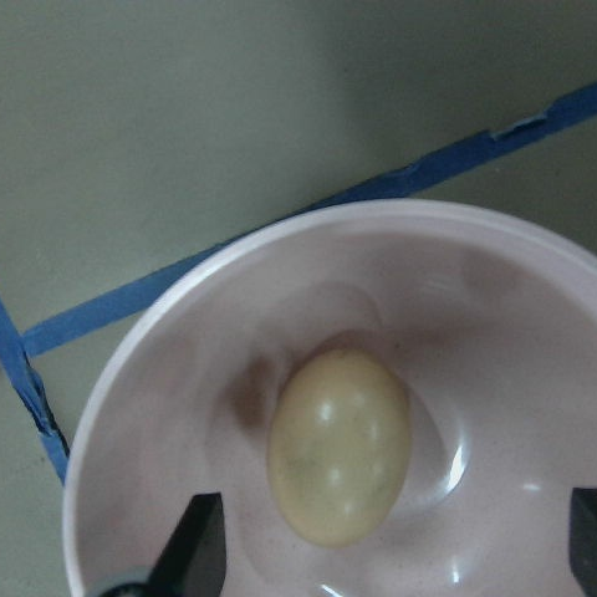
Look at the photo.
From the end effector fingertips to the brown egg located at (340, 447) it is 0.9 inches.
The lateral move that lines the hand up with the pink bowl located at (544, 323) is 1.8 inches right.
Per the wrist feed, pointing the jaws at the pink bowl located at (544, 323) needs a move up.
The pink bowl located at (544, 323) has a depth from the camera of 6.8 inches.
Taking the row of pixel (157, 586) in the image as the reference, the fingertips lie above it.
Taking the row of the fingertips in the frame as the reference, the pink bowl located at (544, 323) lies above it.
